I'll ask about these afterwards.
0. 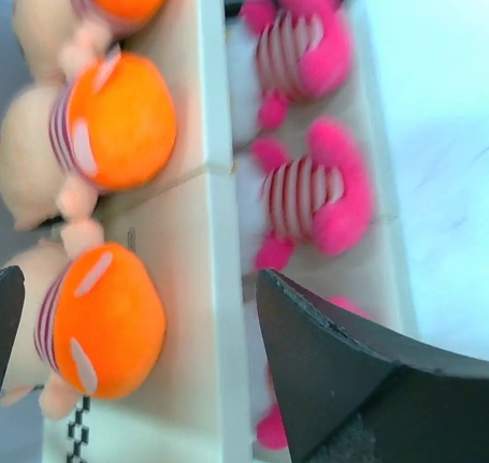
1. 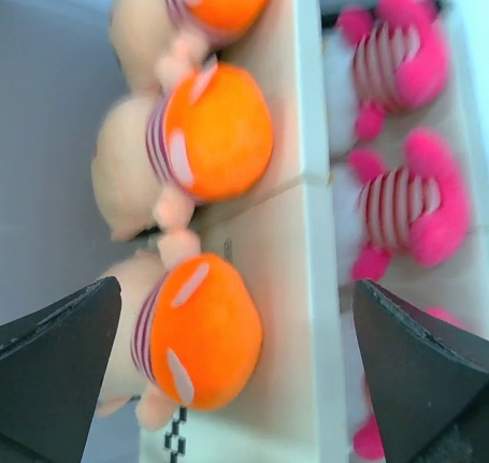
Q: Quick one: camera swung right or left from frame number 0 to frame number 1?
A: left
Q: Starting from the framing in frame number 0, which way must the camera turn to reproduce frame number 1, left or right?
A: left
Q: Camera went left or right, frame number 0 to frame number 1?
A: left
